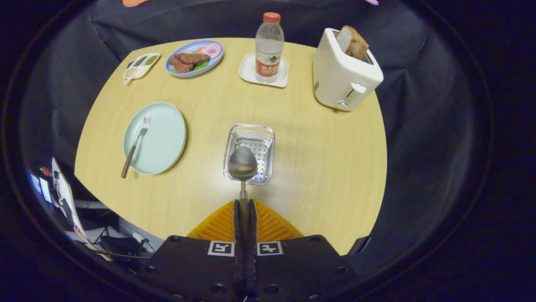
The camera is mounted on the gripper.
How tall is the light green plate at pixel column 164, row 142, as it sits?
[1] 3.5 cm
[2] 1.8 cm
2
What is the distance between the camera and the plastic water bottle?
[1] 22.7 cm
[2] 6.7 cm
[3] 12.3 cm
1
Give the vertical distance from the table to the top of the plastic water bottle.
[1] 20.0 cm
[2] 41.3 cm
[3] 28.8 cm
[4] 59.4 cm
1
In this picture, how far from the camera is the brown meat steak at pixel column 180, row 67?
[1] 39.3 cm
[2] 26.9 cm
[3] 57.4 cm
1
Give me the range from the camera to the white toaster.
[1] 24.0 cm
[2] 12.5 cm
1
